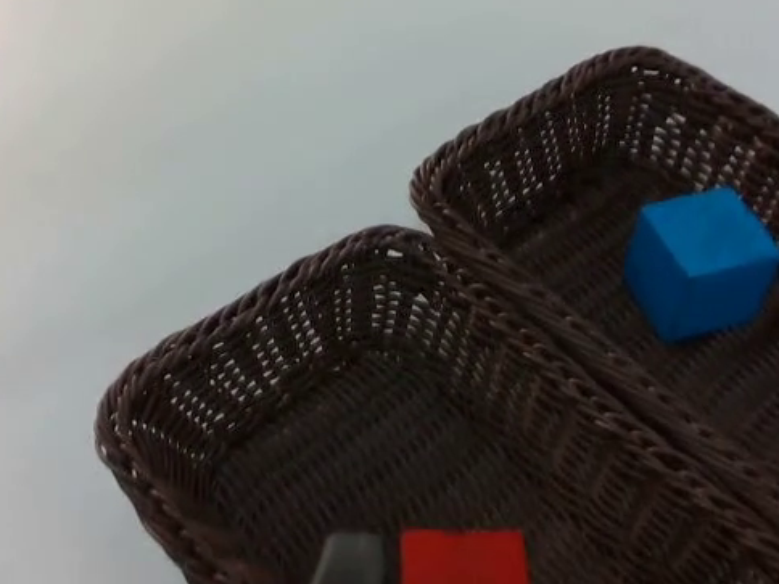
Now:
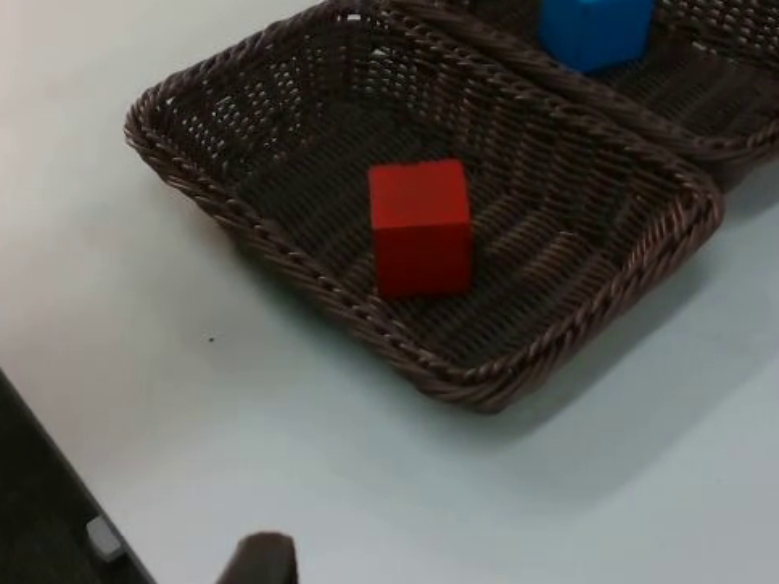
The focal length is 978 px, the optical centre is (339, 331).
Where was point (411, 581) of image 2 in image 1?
out of view
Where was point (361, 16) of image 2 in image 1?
[404, 255]
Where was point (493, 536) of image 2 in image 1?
out of view
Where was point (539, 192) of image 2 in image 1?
[616, 536]
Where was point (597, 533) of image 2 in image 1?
out of view
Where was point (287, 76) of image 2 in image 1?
[307, 325]
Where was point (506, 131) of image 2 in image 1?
[578, 452]
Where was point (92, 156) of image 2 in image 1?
[64, 400]
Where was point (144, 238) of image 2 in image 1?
[115, 543]
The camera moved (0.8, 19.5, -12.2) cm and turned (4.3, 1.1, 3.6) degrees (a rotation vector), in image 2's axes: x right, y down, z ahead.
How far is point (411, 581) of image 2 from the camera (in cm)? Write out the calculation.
Match in image 1: out of view, so can't triangulate
Depth ≈ 41.9 cm
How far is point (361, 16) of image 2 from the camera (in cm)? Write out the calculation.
Match in image 1: (404, 255)
Lens distortion: small
With the camera's turn undone = (404, 255) rotated by (-4.3, -1.1, -3.6) degrees = (382, 325)
Shift in y = 325 - 16 = 309 px
Pixels from centre = 325 - 331 = -6 px
Depth = (focal length * move down - pixels from centre * move ahead) / shift = (978 * 19.5 - (-6) * (-12.2)) / 309 = (19071 - 73.2) / 309 = 18997.8 / 309 = 61.5 cm
